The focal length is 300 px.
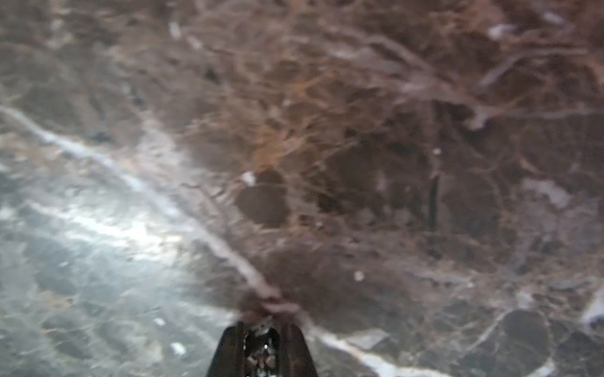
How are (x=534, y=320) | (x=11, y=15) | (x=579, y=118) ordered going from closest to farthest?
1. (x=11, y=15)
2. (x=579, y=118)
3. (x=534, y=320)

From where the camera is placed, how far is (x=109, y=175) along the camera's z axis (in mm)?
77

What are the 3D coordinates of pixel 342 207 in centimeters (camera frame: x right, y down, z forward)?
(1.1, 0.5, 9.0)

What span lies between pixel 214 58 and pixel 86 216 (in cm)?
5.8

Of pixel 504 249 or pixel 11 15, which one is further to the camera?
pixel 504 249

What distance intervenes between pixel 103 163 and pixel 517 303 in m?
0.135

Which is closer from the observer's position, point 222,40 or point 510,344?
point 222,40

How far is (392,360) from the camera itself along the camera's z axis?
113 millimetres

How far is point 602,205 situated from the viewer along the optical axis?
10.0 cm

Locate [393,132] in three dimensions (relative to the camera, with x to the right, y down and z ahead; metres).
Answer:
(0.024, -0.014, 0.084)

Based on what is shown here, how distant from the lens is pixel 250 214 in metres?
0.087

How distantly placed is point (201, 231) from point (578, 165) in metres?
0.107

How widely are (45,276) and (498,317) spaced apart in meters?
0.149

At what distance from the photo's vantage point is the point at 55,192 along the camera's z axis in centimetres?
7.7

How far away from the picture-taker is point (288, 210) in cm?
8.8

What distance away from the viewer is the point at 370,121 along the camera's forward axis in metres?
0.082

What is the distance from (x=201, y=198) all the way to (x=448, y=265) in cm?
7.8

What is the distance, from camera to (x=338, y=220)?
0.091 metres

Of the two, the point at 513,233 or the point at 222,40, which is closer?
the point at 222,40

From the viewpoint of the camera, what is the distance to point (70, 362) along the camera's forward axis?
0.323ft

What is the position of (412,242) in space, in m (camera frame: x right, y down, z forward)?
(0.032, 0.015, 0.097)

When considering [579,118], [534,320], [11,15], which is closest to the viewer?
[11,15]
